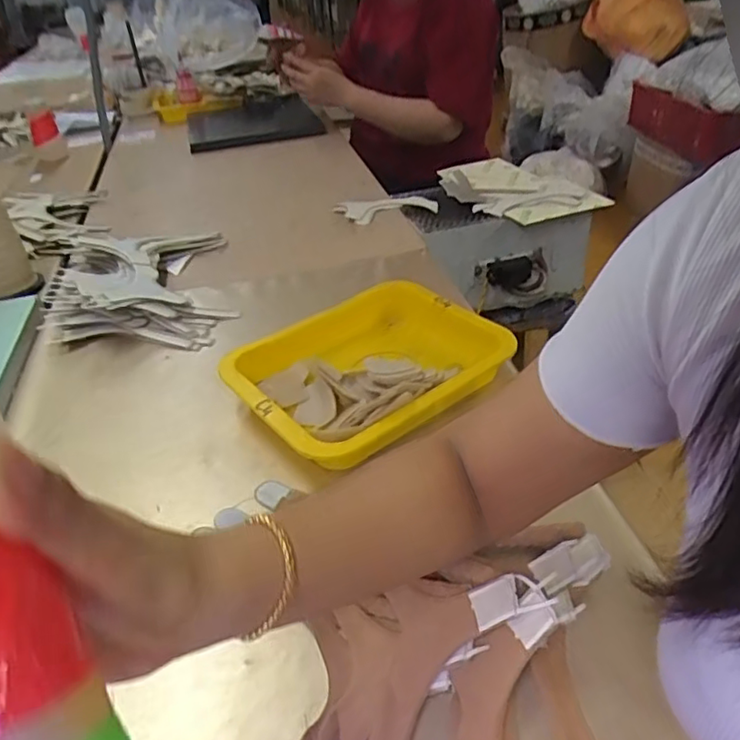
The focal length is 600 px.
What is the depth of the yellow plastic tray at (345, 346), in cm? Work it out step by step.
Opposite edges: (270, 427), (489, 320)
Actual size ≈ 25.0 cm
Size in the image = √((489 - 270)² + (427 - 320)²) = 244 px
Depth = focal length · actual size / size in the image = 600 · 25.0 / 244 = 61.5 cm
